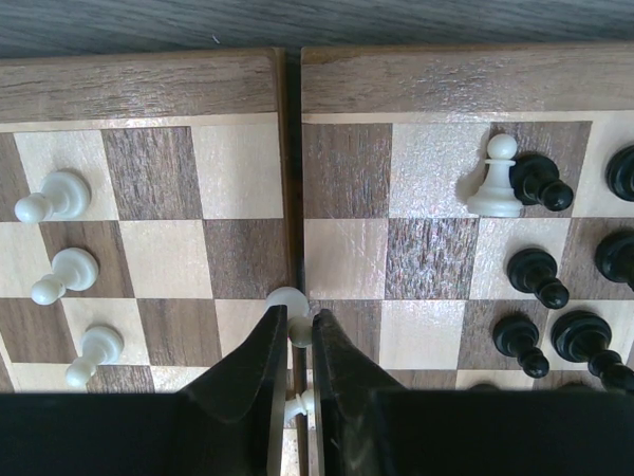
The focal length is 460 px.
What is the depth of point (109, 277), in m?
0.167
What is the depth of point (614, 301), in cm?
16.0
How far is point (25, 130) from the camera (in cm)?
14.6
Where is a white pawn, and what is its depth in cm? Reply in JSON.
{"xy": [74, 264], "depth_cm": 15.9}
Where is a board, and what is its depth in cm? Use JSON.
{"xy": [407, 106], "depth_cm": 13.7}
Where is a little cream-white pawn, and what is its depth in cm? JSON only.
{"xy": [491, 203], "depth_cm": 13.4}
